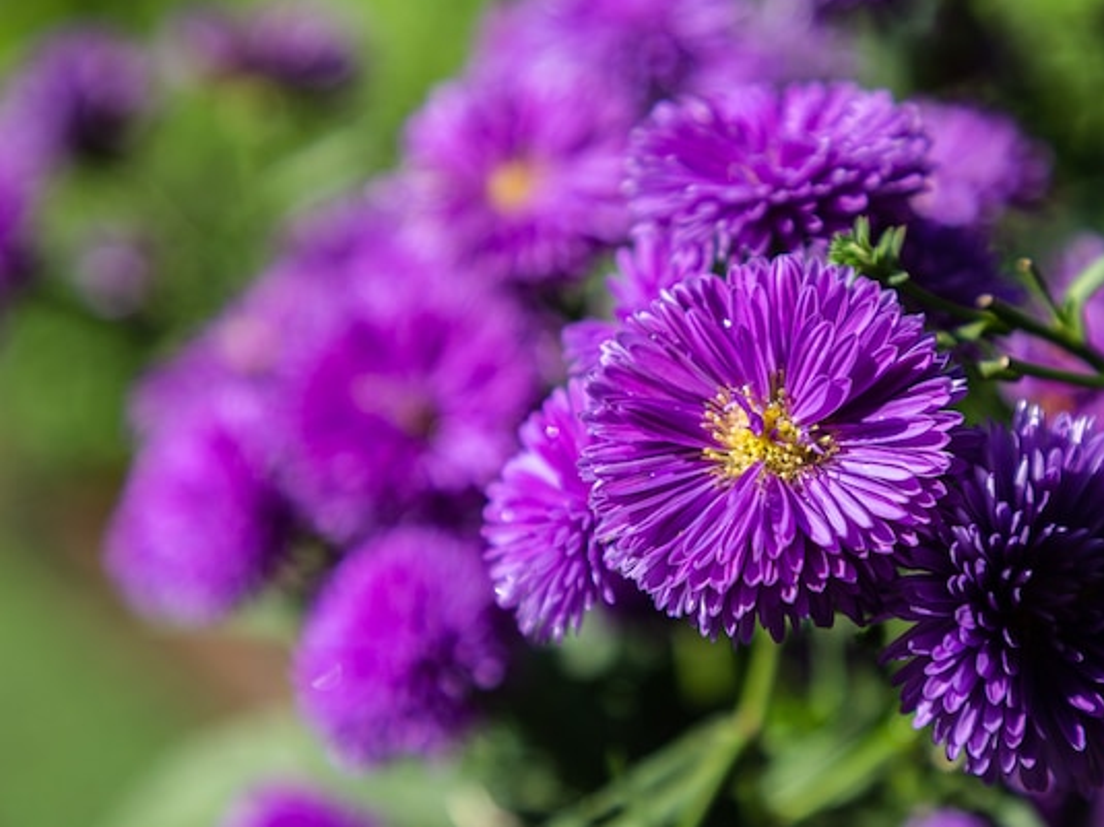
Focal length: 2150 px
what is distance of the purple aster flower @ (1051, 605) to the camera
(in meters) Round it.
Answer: 0.19 meters
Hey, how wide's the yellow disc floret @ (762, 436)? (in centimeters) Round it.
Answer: 1 centimeter
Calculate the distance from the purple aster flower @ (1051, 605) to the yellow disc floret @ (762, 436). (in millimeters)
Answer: 29 millimeters
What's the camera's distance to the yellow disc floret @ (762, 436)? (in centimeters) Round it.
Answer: 19 centimeters
